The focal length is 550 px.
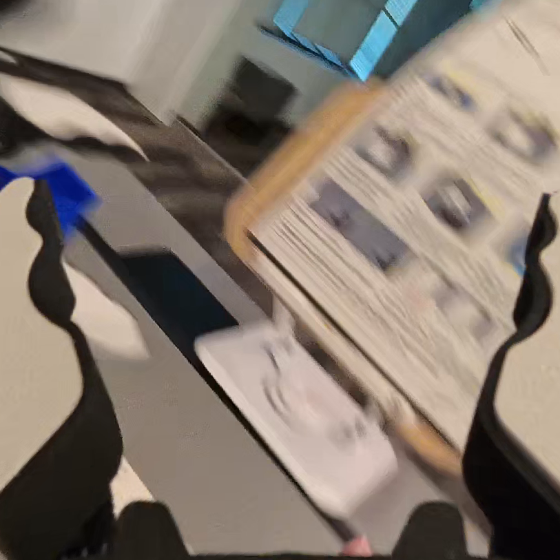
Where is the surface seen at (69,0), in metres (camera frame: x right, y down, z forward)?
(-1.186, -1.608, 3.004)

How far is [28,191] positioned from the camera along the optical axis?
0.112 meters

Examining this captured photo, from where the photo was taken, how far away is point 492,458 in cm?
7.1

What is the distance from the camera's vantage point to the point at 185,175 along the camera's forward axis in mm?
3041

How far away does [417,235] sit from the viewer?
505 mm

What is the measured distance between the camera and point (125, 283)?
64.8 centimetres

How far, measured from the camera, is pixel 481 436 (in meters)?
0.072

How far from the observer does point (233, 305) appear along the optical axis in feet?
2.413

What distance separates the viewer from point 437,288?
1.603 ft

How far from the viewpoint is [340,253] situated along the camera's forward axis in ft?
1.731

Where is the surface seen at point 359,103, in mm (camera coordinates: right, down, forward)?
(84, -188, 557)
